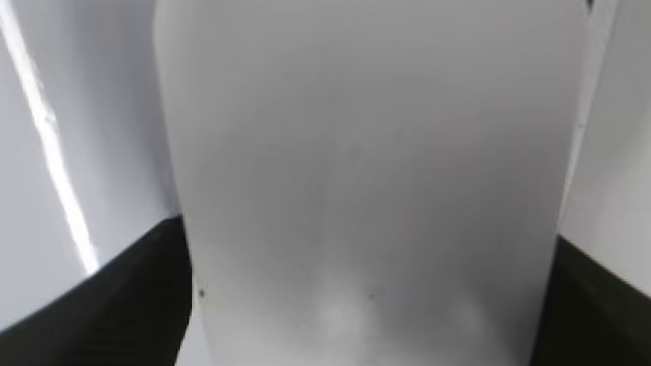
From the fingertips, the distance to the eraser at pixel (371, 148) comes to 1.7 in.
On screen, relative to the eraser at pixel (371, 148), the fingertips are lower.
